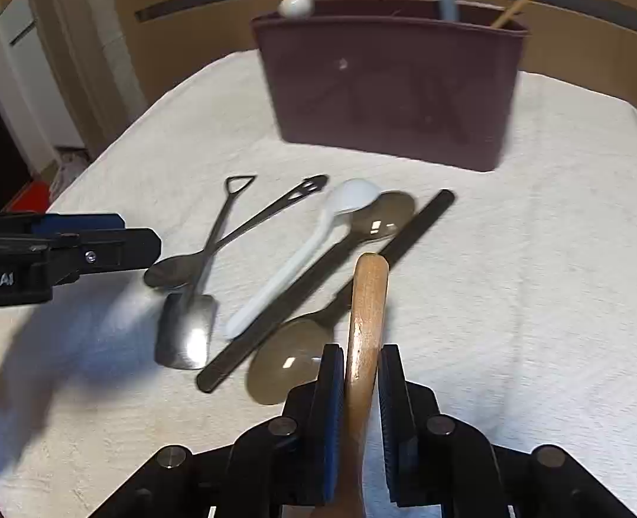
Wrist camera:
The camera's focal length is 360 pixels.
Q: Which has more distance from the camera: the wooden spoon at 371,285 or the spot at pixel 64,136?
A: spot at pixel 64,136
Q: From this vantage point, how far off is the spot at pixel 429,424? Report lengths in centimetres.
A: 7.5
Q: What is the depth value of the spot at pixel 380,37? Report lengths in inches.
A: 7.4
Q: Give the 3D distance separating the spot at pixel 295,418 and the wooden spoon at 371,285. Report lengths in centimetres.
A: 7.3
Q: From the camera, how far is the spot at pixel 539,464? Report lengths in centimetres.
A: 5.7
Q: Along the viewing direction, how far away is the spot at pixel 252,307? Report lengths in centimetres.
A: 18.6
